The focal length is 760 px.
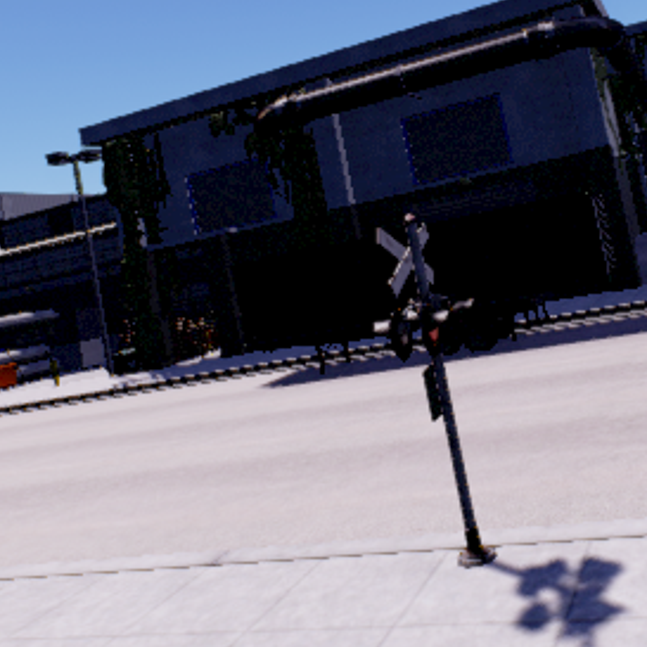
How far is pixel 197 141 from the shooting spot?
3225cm

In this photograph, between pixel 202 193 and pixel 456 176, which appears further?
pixel 202 193

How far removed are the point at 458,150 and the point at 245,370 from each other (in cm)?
1081

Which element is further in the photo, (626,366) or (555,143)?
(555,143)

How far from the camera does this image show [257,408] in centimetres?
1916

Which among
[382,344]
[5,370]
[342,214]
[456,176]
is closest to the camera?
[382,344]

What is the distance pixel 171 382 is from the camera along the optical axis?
2835 cm

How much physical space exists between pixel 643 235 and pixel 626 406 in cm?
2227

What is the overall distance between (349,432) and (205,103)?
20.3m

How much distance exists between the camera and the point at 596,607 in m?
5.27

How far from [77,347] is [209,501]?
130 ft

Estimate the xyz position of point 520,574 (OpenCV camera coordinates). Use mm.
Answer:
(1561, 1892, 6081)

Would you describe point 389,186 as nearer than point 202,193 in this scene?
Yes

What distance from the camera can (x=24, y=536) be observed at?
12.4 meters

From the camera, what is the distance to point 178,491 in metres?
12.8

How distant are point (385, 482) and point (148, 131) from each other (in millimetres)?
26062

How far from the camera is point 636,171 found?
32.6 meters

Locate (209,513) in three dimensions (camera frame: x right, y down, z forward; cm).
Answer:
(-140, 241, 1112)

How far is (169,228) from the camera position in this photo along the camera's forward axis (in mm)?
33555

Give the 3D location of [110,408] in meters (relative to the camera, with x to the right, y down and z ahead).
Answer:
(-6.43, 2.38, 26.10)

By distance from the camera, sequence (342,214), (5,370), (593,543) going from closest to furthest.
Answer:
1. (593,543)
2. (342,214)
3. (5,370)

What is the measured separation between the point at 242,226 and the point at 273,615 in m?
26.1

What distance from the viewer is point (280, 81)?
1131 inches
